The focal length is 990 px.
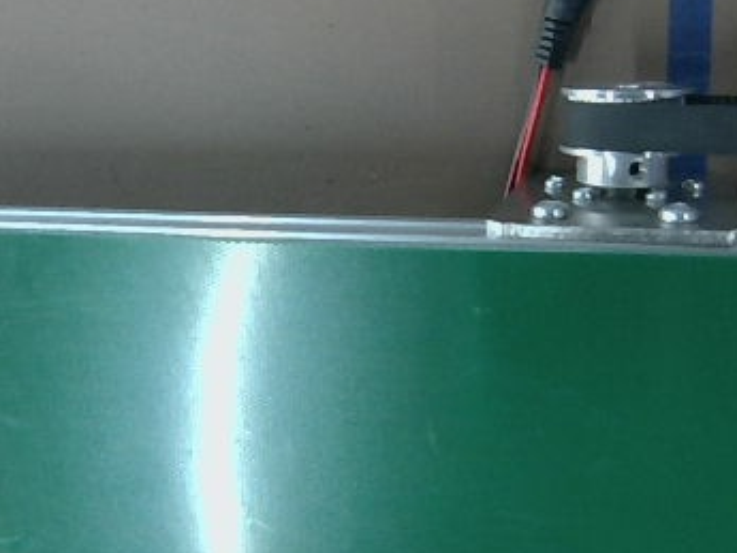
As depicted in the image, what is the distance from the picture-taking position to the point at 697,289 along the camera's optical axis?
188mm

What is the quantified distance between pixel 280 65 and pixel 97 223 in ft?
0.253

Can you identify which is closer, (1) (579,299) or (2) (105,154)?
(1) (579,299)

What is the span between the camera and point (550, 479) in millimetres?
206

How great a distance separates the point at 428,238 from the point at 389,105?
7.6 centimetres

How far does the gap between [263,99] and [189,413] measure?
9.6 cm

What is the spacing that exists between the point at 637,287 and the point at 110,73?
0.556ft

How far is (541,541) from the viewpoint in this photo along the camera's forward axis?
21.0 centimetres

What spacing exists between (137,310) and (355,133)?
8.3 centimetres

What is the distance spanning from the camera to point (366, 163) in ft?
0.891

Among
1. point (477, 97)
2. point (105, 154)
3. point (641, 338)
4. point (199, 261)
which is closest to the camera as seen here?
point (641, 338)

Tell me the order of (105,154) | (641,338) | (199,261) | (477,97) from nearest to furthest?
(641,338), (199,261), (477,97), (105,154)

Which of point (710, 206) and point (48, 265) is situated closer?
point (710, 206)

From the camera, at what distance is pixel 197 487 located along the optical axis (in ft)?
0.750

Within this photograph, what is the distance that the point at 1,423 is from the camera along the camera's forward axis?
0.785 ft

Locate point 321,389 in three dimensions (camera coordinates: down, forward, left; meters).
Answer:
(0.024, 0.214, 0.010)

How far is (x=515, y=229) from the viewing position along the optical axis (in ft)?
0.647

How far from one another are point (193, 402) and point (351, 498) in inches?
1.63

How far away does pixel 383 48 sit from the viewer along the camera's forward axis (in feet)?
0.862

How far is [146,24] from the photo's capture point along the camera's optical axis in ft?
0.914

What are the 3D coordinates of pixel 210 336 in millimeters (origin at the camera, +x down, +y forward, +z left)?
(13, 218, 35)

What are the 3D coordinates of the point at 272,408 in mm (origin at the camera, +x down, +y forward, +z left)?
(29, 219, 21)

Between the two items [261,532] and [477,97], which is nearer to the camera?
[261,532]
